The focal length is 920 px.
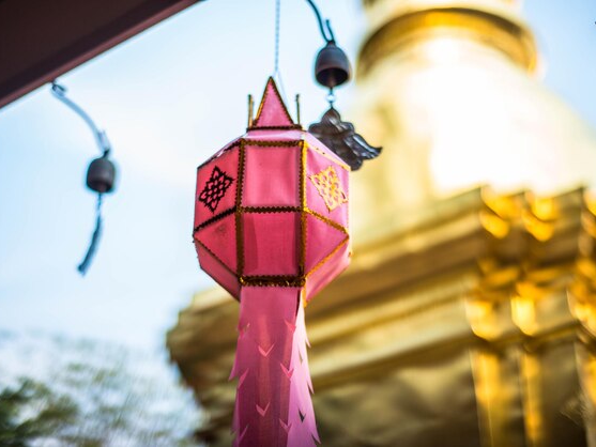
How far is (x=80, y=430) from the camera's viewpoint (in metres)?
4.89

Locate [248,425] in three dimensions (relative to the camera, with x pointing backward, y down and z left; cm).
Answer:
(-229, 50, 12)

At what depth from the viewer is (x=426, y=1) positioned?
6.22 metres

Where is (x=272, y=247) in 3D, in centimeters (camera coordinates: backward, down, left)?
(-234, 6, 7)

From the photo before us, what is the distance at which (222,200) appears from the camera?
2.43 meters

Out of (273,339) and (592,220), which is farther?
(592,220)

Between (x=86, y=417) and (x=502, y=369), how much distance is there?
2.23 meters

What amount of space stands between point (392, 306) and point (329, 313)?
0.38 m

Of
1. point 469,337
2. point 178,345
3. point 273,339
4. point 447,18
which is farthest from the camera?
point 447,18

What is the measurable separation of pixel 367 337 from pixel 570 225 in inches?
45.7

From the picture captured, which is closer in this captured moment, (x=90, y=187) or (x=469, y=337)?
(x=90, y=187)

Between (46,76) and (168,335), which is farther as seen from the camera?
(168,335)

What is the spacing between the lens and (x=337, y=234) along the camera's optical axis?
2431 millimetres

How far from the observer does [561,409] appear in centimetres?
405

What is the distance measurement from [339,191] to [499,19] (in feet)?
13.7

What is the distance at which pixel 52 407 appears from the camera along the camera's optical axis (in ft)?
16.0

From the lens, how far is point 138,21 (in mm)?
2916

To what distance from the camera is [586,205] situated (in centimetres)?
450

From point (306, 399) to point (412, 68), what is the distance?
12.8 feet

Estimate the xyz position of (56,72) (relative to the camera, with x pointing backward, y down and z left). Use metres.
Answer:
(-3.12, -0.52, 0.82)

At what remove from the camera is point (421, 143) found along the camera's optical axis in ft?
17.2

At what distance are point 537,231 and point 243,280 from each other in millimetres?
2585

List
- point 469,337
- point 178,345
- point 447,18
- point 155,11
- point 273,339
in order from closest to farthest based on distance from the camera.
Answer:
point 273,339, point 155,11, point 469,337, point 178,345, point 447,18
